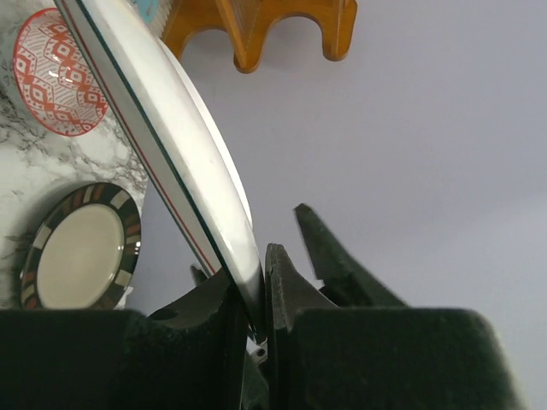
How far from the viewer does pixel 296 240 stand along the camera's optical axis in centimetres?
60.9

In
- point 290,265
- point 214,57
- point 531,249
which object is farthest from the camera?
point 214,57

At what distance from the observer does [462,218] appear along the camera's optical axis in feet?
1.82

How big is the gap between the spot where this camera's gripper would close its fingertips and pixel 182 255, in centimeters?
52.3

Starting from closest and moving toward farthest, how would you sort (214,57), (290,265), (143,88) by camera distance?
(143,88)
(290,265)
(214,57)

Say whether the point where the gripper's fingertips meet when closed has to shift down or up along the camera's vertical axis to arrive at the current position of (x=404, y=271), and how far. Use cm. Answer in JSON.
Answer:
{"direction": "down", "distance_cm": 8.7}

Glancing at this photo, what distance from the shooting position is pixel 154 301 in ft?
2.14

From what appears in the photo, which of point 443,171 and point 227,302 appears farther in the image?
point 443,171

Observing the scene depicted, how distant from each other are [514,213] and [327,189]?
30.6 cm

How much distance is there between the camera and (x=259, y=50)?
52.8 cm

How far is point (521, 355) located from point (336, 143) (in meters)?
0.47

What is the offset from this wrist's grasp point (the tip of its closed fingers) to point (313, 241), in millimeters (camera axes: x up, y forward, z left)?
(-2, 70, -31)

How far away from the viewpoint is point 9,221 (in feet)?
1.18

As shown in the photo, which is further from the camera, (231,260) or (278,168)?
(278,168)

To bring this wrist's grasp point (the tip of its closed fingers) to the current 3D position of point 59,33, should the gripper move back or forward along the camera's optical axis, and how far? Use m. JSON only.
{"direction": "forward", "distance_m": 0.192}

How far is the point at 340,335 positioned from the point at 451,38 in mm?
675

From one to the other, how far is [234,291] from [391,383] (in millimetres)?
68

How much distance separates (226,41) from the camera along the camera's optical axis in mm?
630

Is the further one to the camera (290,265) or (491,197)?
(491,197)

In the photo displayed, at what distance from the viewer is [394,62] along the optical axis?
578 millimetres

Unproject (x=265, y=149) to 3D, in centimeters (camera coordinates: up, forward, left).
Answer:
(11.0, 61.8, 2.1)

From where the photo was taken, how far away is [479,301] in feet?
1.81

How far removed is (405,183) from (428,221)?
0.08m

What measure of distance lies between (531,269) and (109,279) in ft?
2.23

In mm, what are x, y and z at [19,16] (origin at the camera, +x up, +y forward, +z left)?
(189, 325, 252)

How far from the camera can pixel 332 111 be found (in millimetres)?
597

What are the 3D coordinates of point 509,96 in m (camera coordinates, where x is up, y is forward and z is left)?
(0.186, 0.542, -0.381)
